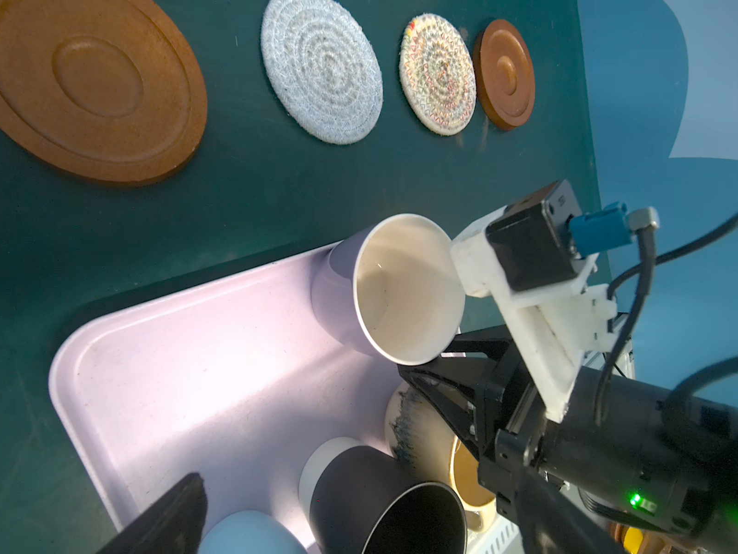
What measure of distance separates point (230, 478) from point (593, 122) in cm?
67.1

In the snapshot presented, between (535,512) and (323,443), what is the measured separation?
0.670 ft

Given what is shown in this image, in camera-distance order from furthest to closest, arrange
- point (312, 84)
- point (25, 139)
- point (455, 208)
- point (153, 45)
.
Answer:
point (455, 208)
point (312, 84)
point (153, 45)
point (25, 139)

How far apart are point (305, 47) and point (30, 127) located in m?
0.179

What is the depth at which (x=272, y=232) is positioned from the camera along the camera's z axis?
0.234 metres

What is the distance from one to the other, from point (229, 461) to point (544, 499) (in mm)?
209

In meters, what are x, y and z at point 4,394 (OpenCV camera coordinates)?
(-0.191, 0.057, 0.152)

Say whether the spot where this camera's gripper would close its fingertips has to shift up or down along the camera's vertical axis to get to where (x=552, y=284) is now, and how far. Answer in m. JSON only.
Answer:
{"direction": "up", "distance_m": 0.054}

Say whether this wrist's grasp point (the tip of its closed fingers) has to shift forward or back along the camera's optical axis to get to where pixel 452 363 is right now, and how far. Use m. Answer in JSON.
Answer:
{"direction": "forward", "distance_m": 0.118}

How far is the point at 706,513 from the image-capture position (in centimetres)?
12.4

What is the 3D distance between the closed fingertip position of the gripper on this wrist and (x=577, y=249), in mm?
109

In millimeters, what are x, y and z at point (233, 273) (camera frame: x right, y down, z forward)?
(-97, -2, 217)

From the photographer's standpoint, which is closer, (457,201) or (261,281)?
(261,281)

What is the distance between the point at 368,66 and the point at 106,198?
0.223 meters

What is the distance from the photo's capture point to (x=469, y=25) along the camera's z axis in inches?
14.39

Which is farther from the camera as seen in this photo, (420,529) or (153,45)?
(420,529)

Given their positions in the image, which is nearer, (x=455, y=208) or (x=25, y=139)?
(x=25, y=139)

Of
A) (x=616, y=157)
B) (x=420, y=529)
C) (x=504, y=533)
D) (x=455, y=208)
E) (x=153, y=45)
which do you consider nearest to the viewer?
(x=153, y=45)

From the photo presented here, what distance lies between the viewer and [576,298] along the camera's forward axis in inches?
5.39

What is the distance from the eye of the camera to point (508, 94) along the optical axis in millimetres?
391

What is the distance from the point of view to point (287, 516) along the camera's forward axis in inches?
9.09

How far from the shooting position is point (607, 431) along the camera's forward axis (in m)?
0.151

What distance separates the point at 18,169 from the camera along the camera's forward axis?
0.160 metres

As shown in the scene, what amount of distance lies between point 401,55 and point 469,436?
1.011ft

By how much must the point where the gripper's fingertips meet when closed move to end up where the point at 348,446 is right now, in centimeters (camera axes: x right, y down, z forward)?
(-1.2, 7.0, 14.9)

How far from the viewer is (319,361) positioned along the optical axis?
251mm

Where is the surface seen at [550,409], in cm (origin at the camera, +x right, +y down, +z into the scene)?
(9.0, 6.2, 15.4)
